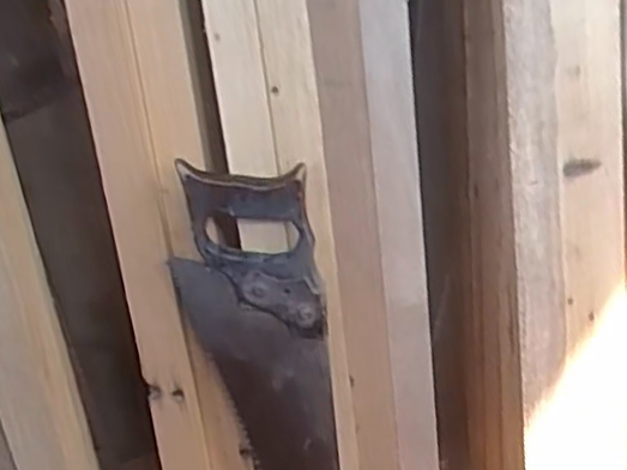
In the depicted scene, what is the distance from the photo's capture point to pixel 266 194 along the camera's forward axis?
61.6 cm

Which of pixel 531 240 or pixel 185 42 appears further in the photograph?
pixel 531 240

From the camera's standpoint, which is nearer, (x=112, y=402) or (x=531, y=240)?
(x=531, y=240)

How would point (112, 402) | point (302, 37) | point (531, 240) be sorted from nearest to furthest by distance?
point (302, 37) < point (531, 240) < point (112, 402)

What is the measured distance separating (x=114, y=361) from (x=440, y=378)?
1.256 ft

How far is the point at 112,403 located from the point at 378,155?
1.626ft

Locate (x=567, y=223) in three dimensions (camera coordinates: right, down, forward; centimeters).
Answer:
(23.0, -1.0, 71.3)

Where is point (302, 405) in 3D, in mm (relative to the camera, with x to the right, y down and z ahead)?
(-7, 145, 681)

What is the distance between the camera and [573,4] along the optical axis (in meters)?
0.70

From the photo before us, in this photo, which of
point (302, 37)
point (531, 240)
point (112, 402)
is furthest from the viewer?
point (112, 402)

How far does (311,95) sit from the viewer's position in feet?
2.08

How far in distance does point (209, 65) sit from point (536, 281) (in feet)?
1.08

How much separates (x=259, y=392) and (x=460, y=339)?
1.113ft

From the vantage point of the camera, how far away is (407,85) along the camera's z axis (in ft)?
2.08

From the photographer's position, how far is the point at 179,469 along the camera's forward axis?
702mm

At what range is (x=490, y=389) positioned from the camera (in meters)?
0.86

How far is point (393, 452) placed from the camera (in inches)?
28.05

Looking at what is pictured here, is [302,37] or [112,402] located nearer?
[302,37]

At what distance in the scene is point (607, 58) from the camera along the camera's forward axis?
708 millimetres

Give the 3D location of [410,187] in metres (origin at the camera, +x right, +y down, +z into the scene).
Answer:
(0.082, -0.037, 0.664)

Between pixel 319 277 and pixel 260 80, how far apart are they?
15.2cm

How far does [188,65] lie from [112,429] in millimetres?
524

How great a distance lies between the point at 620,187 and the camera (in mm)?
717
